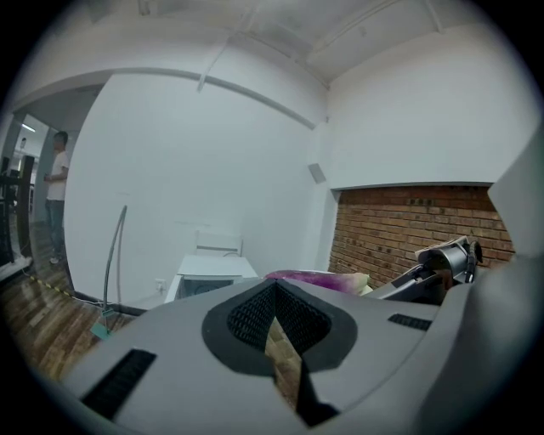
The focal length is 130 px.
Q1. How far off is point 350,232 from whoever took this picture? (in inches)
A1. 45.5 in

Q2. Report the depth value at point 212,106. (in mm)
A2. 791 mm

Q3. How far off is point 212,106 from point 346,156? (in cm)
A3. 129.4 cm

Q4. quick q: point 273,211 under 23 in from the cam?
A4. nope

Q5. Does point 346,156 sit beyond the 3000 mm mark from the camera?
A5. nope

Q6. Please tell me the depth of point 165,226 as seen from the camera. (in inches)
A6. 29.3 in

